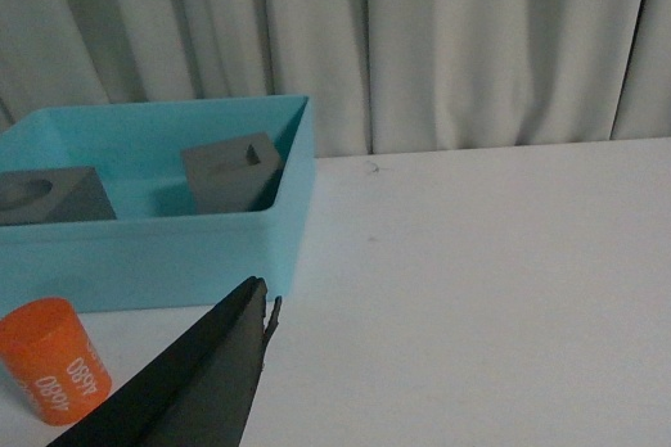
Before approaching the orange cylinder at (46, 352), how far must I move horizontally and vertically to be lined up? Reply in plain English.
Lining the jaws up with the orange cylinder at (46, 352) requires a translation of 24.5 cm left and 20.0 cm down.

how far forward must the claw go to be level with the orange cylinder at (46, 352)
Reply in plain English.
The remaining forward travel before the fingers are even with the orange cylinder at (46, 352) is 14.8 cm.

